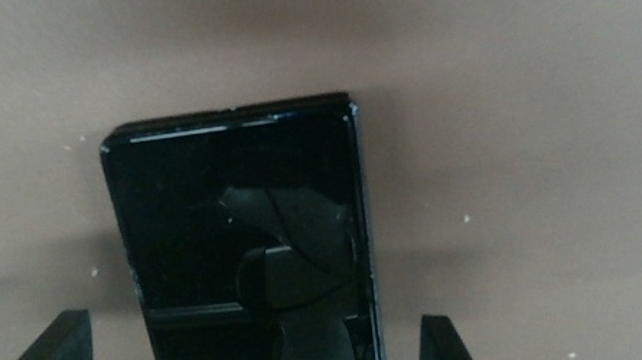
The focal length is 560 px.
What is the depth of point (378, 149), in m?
0.164
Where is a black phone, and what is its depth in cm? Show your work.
Location: (241, 209)
Edges: (140, 303), (374, 278)
Apparent size = √((374 − 140)² + (303 − 278)²) = 235 px
Physical size ≈ 7.0 cm
Depth = focal length × physical size ÷ apparent size = 560 × 7.0 ÷ 235 = 16.7 cm
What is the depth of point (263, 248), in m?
0.161
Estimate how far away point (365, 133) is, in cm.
16.2
